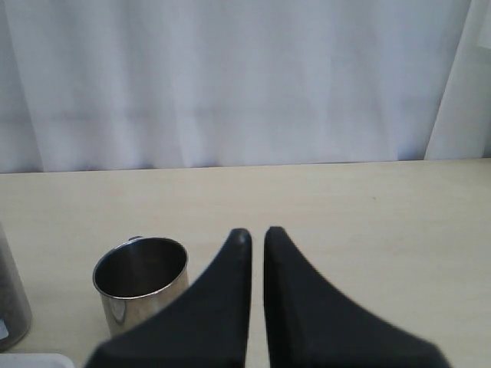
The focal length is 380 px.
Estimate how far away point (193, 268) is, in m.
0.47
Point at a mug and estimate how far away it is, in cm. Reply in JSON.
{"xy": [140, 275], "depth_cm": 39.9}
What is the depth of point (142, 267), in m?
0.40
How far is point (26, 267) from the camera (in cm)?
48.6
